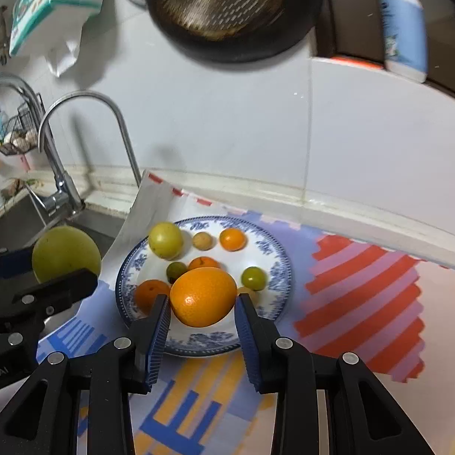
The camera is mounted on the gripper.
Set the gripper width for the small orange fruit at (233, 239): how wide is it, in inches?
1.4 in
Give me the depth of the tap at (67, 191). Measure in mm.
464 mm
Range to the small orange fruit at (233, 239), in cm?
29.9 cm
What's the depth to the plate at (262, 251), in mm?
295 mm
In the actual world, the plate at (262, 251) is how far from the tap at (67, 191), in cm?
44.8 cm
